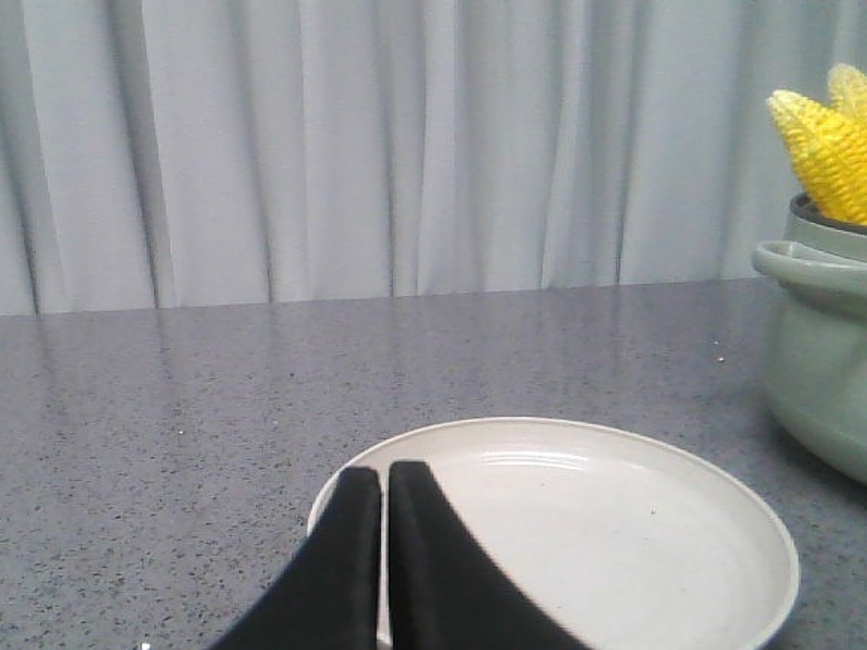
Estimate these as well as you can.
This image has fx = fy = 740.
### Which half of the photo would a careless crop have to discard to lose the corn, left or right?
right

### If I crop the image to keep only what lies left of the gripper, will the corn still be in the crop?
no

